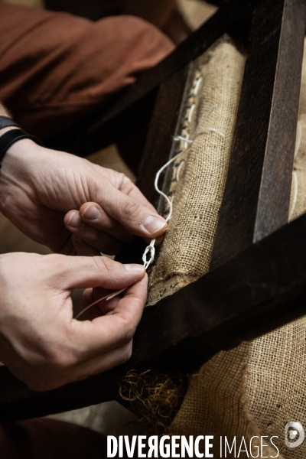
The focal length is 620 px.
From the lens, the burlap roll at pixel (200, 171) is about 561 mm away.
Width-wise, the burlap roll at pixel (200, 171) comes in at 49 mm.
